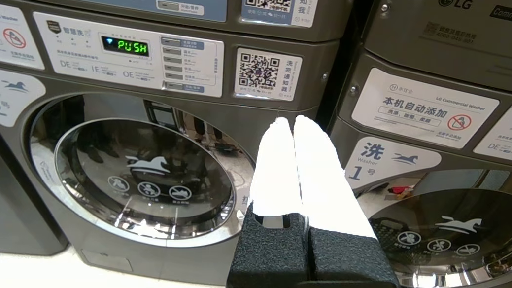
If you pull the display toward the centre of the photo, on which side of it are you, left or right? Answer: right
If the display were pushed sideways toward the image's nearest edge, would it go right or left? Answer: left
